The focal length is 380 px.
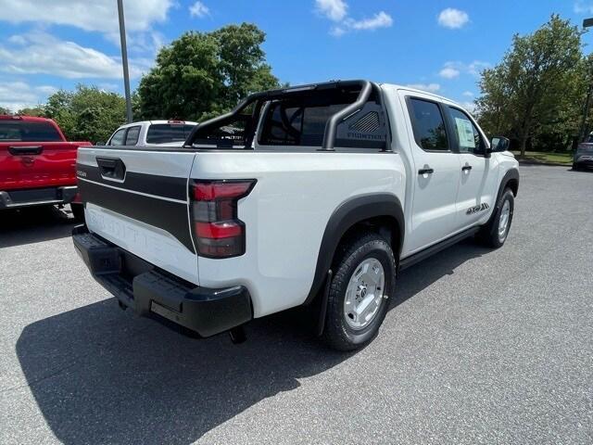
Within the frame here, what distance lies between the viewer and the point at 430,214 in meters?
3.42

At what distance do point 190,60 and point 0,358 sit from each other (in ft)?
88.8

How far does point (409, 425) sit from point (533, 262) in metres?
3.70

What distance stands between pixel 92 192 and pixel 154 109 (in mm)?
26750

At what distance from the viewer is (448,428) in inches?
81.7

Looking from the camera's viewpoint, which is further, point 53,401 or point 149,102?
point 149,102

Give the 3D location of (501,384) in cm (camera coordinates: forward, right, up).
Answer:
(244, 133, -105)

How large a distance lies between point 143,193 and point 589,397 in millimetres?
2967

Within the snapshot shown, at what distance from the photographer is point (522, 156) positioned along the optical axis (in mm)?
29141

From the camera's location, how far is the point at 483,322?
3256 millimetres

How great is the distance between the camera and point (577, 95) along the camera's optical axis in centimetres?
2508

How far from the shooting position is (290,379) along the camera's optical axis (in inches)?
97.9

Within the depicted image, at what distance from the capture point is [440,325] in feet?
10.4

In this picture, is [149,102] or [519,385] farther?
[149,102]

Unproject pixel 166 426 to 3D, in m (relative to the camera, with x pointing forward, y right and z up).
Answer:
(2.07, -0.72, -1.12)

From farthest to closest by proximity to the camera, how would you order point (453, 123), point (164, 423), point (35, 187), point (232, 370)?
point (35, 187)
point (453, 123)
point (232, 370)
point (164, 423)

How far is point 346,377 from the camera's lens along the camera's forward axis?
250 cm

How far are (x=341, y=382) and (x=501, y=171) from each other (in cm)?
383

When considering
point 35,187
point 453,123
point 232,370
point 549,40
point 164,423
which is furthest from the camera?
point 549,40

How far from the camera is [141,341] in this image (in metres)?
2.91

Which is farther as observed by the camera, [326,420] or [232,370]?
[232,370]

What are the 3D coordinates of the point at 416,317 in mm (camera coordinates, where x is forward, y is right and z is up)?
(3316, 1059, -838)

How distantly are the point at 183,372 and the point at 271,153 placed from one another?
5.32ft
